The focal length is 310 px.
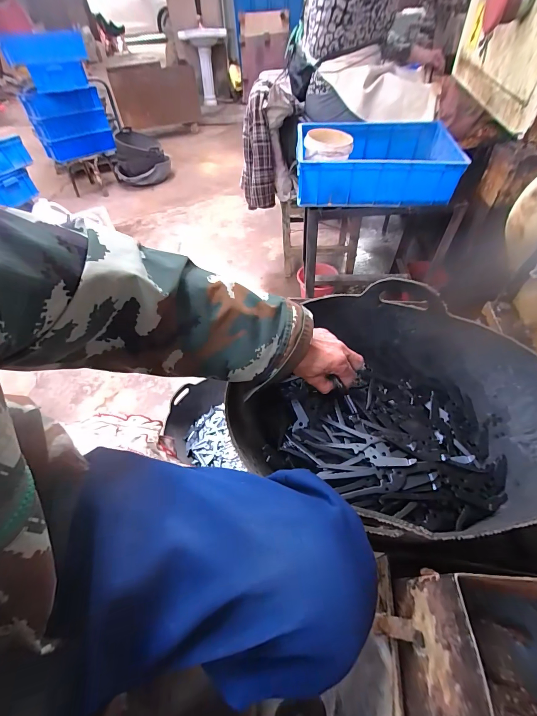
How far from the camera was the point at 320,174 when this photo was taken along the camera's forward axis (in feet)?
3.291

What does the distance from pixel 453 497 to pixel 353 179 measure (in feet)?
3.178

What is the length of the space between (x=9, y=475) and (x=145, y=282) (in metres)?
0.180

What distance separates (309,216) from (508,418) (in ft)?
2.999

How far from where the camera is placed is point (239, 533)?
0.722ft

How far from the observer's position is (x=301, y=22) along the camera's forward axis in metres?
1.229

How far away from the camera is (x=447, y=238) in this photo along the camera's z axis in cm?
115.2

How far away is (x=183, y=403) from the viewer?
123.4 cm

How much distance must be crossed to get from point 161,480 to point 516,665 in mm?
420

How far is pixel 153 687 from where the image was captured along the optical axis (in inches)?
19.52

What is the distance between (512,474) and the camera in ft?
1.394

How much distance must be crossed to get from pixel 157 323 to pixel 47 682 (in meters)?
0.289

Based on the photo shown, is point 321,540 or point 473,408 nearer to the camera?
point 321,540

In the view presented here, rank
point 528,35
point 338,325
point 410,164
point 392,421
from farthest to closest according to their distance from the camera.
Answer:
point 410,164, point 338,325, point 392,421, point 528,35

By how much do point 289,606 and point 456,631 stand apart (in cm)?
14.1

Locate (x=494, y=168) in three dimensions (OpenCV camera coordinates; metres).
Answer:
(0.880, -0.738, 1.214)

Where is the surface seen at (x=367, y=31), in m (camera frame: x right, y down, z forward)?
(0.364, -1.199, 1.145)

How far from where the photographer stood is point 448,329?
1.672 feet

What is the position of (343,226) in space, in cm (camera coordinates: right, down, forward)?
(44.1, -77.1, 183.3)

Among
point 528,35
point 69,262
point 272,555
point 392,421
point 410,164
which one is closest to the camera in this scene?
point 272,555

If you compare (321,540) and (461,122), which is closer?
(321,540)

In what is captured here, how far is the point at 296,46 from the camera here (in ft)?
4.239

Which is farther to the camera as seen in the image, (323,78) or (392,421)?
(323,78)
